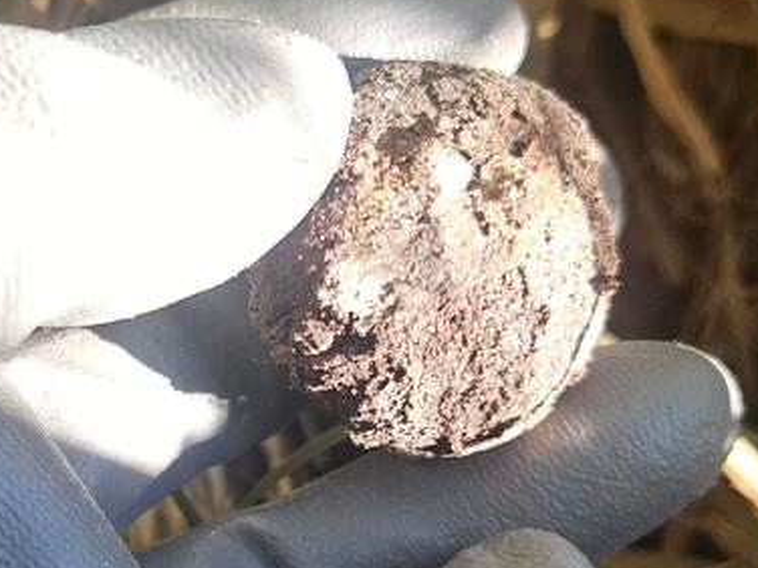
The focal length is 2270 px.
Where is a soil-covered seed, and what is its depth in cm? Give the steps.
Location: (444, 260)
Edges: (375, 446), (517, 79)
Span in the image = sqrt((517 - 375)**2 + (446 - 79)**2) = 394 px
Physical span ~ 4.1 cm
Depth = focal length * physical span / span in the image = 2270 * 4.1 / 394 = 23.6 cm
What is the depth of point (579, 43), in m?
0.310
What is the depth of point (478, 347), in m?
0.237
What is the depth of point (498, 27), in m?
0.273
